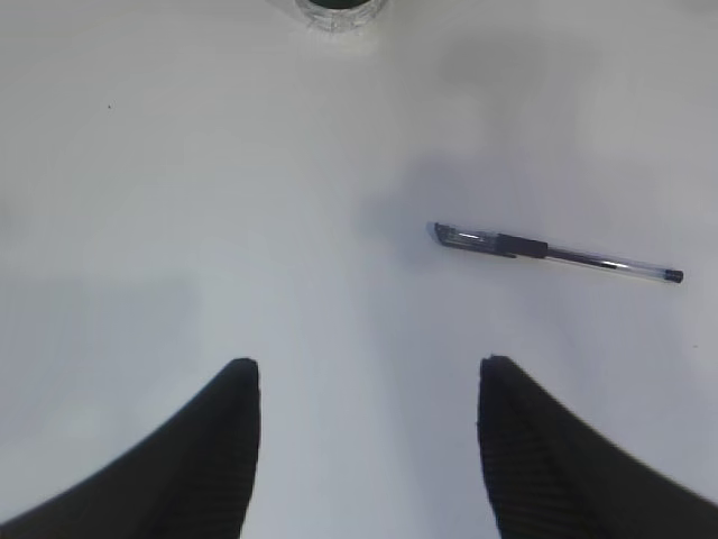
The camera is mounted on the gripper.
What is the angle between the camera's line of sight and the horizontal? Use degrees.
79°.
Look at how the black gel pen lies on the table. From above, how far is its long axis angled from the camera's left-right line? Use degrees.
10°.
